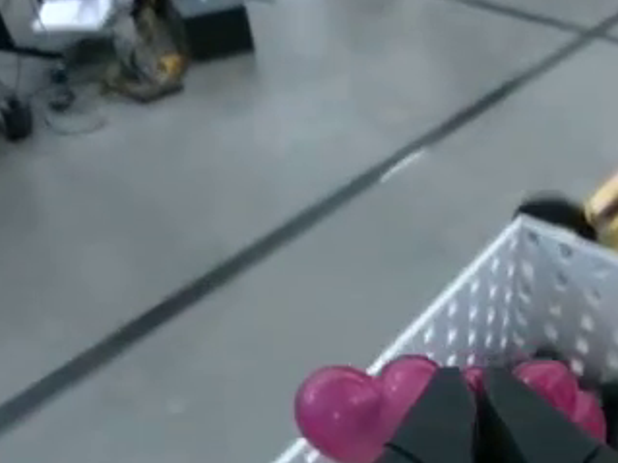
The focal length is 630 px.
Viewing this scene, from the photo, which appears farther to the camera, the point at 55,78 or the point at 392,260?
the point at 55,78

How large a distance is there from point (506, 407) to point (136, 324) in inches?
67.41

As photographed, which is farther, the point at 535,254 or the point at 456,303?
the point at 535,254

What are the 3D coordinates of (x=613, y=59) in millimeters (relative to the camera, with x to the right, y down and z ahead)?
(1304, -747, 2574)

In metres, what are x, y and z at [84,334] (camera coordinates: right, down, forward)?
(-0.567, 0.269, 1.718)

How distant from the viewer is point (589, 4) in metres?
3.069

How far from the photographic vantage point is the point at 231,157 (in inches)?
91.17

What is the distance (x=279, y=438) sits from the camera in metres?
1.358

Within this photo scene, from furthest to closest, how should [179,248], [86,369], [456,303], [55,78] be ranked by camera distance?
[55,78]
[179,248]
[86,369]
[456,303]

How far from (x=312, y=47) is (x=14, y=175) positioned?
4.471ft

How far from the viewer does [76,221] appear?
2.128 meters

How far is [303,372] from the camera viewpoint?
4.906 feet

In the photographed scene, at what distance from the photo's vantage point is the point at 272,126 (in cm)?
246.1

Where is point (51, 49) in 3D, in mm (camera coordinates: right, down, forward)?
(-1097, -784, 3028)

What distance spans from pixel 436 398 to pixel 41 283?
6.464ft

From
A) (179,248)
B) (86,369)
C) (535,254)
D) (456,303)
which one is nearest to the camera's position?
(456,303)

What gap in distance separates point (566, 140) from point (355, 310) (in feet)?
3.530

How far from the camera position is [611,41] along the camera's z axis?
8.881 ft

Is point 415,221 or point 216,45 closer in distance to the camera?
point 415,221

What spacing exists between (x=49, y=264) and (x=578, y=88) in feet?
6.521

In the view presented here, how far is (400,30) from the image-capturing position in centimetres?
305.3

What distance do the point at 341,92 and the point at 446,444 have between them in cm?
261.4

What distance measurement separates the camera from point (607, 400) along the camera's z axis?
12.29 inches
